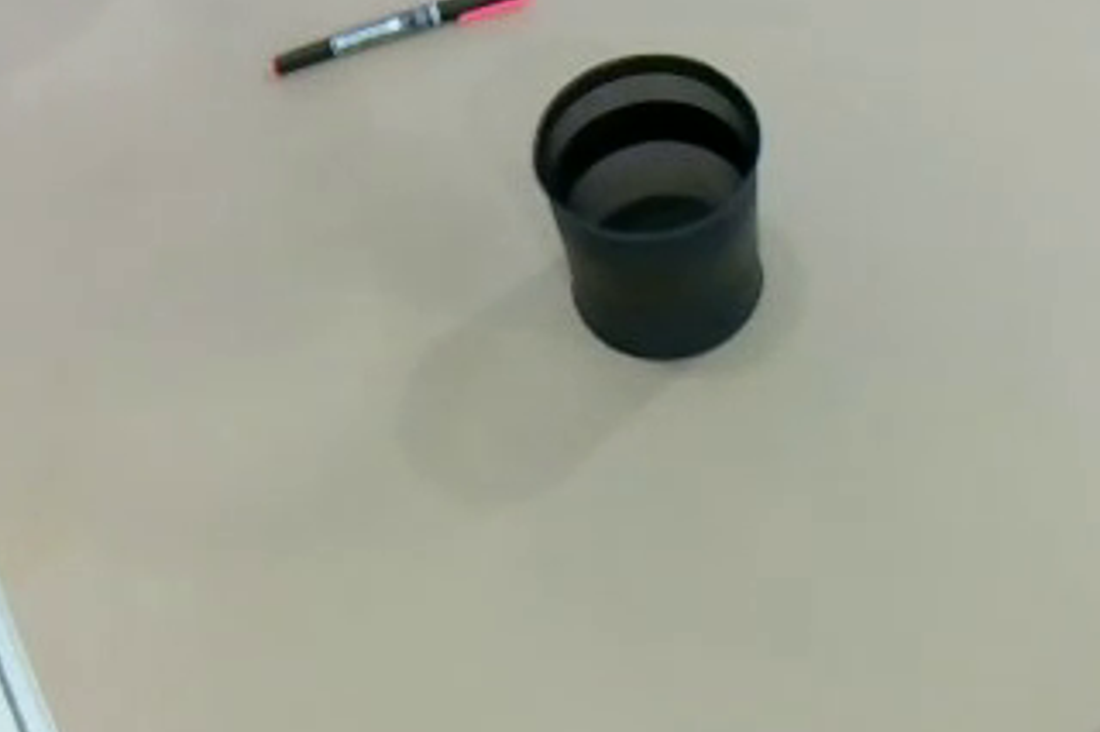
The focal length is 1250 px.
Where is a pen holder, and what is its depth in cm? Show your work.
Location: (651, 139)
Edge pixels: (644, 56), (651, 358)
Size in the image = √((651 − 644)² + (358 − 56)²) = 302 px
Actual size ≈ 12.2 cm
Distance from the camera = focal length × actual size ÷ size in the image = 1250 × 12.2 ÷ 302 = 50.5 cm
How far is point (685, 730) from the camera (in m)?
0.465
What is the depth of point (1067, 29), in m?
0.567
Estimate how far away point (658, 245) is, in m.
0.433
